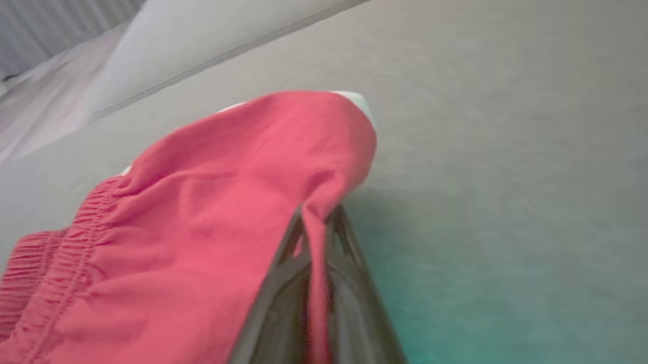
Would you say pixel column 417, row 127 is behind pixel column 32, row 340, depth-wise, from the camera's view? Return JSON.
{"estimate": true}
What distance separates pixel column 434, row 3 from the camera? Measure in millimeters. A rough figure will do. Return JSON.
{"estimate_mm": 321}
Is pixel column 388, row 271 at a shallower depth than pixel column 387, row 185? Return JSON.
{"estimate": true}
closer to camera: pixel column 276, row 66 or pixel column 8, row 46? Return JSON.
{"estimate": "pixel column 276, row 66"}
